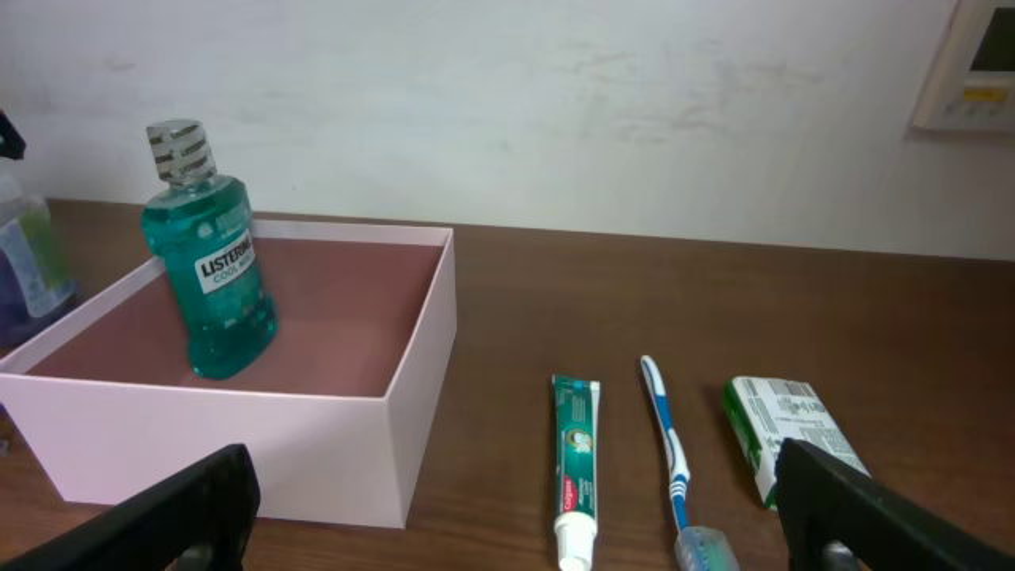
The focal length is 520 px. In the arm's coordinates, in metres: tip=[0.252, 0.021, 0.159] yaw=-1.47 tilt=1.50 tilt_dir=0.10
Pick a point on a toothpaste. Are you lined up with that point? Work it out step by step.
Toothpaste: pixel (576, 528)
Going straight down, the gripper lands: below the image
Offset right in the image ≈ 0.039 m
Offset up in the image ≈ 0.099 m
Image right, in the arm's axes = (cos(yaw), sin(yaw)) = (cos(-1.47), sin(-1.47)) = (0.101, -0.995)
Image up, in the arm's axes = (-sin(yaw), cos(yaw)) = (0.995, 0.101)
Move = offset right · image right + offset up · image up = 0.039 · (0.101, -0.995) + 0.099 · (0.995, 0.101) = (0.102, -0.029) m
New position = tip + move = (0.252, 0.021) + (0.102, -0.029) = (0.354, -0.008) m
Length of the move = √(0.102² + (-0.029)²) = 0.106 m
Lined up (within 0.02 m)? 0.106 ≥ 0.02, so no
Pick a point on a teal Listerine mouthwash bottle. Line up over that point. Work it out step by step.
Teal Listerine mouthwash bottle: pixel (195, 219)
Going straight down, the gripper lands: below the image
Offset right in the image ≈ -0.193 m
Offset up in the image ≈ 0.231 m
Image right, in the arm's axes = (cos(yaw), sin(yaw)) = (cos(-1.47), sin(-1.47)) = (0.101, -0.995)
Image up, in the arm's axes = (-sin(yaw), cos(yaw)) = (0.995, 0.101)
Move = offset right · image right + offset up · image up = -0.193 · (0.101, -0.995) + 0.231 · (0.995, 0.101) = (0.210, 0.215) m
New position = tip + move = (0.252, 0.021) + (0.210, 0.215) = (0.462, 0.236) m
Length of the move = √(0.210² + 0.215²) = 0.301 m
Already lined up (within 0.02 m)? 0.301 ≥ 0.02, so no
